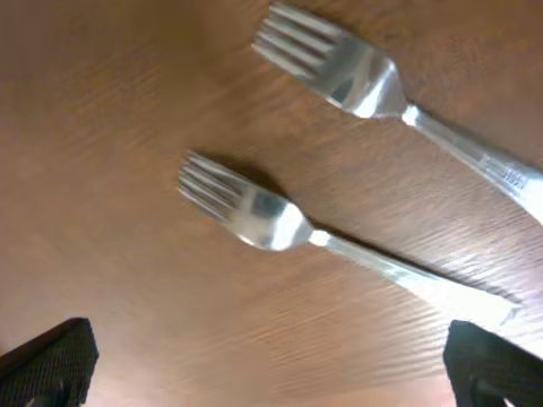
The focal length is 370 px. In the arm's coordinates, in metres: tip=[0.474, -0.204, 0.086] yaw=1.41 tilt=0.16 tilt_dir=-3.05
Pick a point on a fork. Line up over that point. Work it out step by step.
Fork: at (341, 67)
Where the gripper would land: (274, 226)
Error right in the image ≈ 0.027 m
Error up in the image ≈ 0.072 m
Image right, in the arm's axes = (cos(yaw), sin(yaw)) = (cos(1.41), sin(1.41)) = (0.160, 0.987)
Image up, in the arm's axes = (-sin(yaw), cos(yaw)) = (-0.987, 0.160)
Move = error right × image right + error up × image up = 0.027 × (0.160, 0.987) + 0.072 × (-0.987, 0.160) = (-0.067, 0.038) m
Target = tip + move = (0.474, -0.204) + (-0.067, 0.038) = (0.407, -0.166) m
Length of the move = √((-0.067)² + 0.038²) = 0.077 m
Lined up before moving (within 0.02 m)? 0.077 ≥ 0.02, so no
